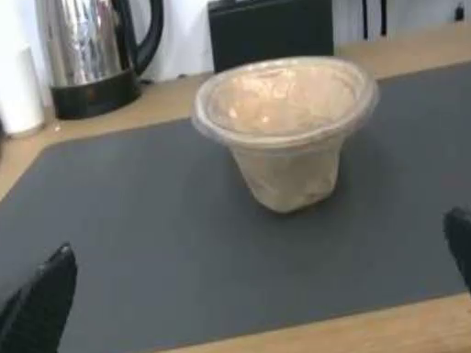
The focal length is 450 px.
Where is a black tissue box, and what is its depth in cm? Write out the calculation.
Location: (285, 24)
Edges: (210, 34), (331, 17)
Size in the image = √((331 − 210)² + (34 − 17)²) = 122 px
Physical size ≈ 19.7 cm
Distance = focal length × physical size / size in the image = 450 × 19.7 / 122 = 72.7 cm
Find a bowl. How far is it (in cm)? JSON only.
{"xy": [285, 114], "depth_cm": 44.4}
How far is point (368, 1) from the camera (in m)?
2.925
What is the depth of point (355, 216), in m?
0.337
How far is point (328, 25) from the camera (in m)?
0.726
